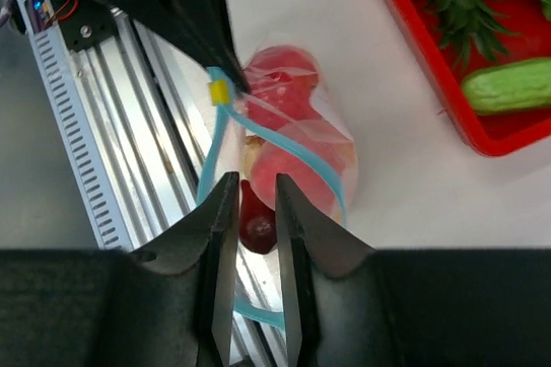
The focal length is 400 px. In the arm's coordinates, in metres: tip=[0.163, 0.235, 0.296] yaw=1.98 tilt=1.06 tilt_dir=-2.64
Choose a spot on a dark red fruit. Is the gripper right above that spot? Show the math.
Dark red fruit: at (258, 228)
Spot straight below the gripper: (304, 194)
Offset right in the image ≈ -0.028 m
Offset up in the image ≈ -0.028 m
Image right, in the arm's axes = (cos(yaw), sin(yaw)) = (cos(1.98), sin(1.98)) = (-0.398, 0.917)
Image up, in the arm's axes = (-sin(yaw), cos(yaw)) = (-0.917, -0.398)
Move = offset right * image right + offset up * image up = -0.028 * (-0.398, 0.917) + (-0.028) * (-0.917, -0.398) = (0.037, -0.015) m
New position = tip + move = (0.163, 0.235) + (0.037, -0.015) = (0.200, 0.220) m
Distance to move = sqrt(0.037^2 + (-0.015)^2) = 0.040 m
Lined up (within 0.02 m)? 0.040 >= 0.02, so no
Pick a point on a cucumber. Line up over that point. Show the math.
Cucumber: at (526, 83)
Spot straight below the gripper: (304, 194)
Offset right in the image ≈ 0.210 m
Offset up in the image ≈ 0.097 m
Image right, in the arm's axes = (cos(yaw), sin(yaw)) = (cos(1.98), sin(1.98)) = (-0.398, 0.917)
Image up, in the arm's axes = (-sin(yaw), cos(yaw)) = (-0.917, -0.398)
Move = offset right * image right + offset up * image up = 0.210 * (-0.398, 0.917) + 0.097 * (-0.917, -0.398) = (-0.173, 0.154) m
New position = tip + move = (0.163, 0.235) + (-0.173, 0.154) = (-0.010, 0.389) m
Distance to move = sqrt((-0.173)^2 + 0.154^2) = 0.232 m
Already lined up (within 0.02 m)? 0.232 >= 0.02, so no
